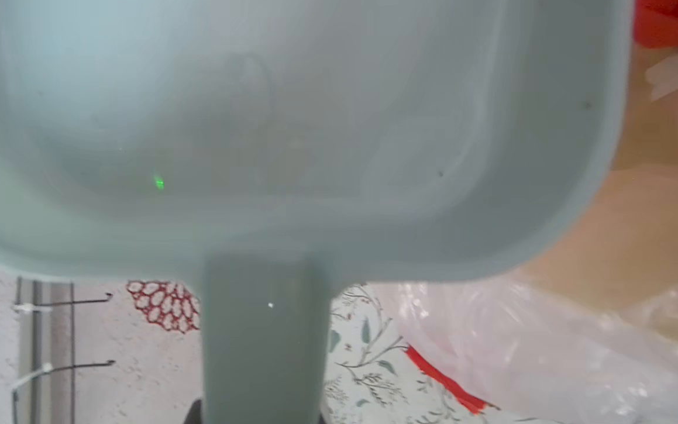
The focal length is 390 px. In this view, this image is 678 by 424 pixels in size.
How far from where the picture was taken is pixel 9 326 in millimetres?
389

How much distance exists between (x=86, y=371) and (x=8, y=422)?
0.087 metres

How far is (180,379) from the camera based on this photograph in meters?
0.510

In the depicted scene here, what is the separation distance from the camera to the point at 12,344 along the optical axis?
1.265ft

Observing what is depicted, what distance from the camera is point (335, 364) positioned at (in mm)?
567

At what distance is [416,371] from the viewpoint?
19.04 inches

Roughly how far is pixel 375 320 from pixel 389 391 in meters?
0.078

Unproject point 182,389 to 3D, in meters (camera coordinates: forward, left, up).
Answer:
(0.508, 0.213, -0.225)

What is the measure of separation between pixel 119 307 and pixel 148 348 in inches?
2.56

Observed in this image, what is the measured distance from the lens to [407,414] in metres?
0.488

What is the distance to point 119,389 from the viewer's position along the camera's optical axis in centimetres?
45.0

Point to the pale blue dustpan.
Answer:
[240, 62]

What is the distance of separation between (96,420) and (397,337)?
367 mm

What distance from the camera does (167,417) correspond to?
0.479m

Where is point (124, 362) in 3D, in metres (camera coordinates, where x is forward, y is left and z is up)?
(0.466, 0.275, -0.183)
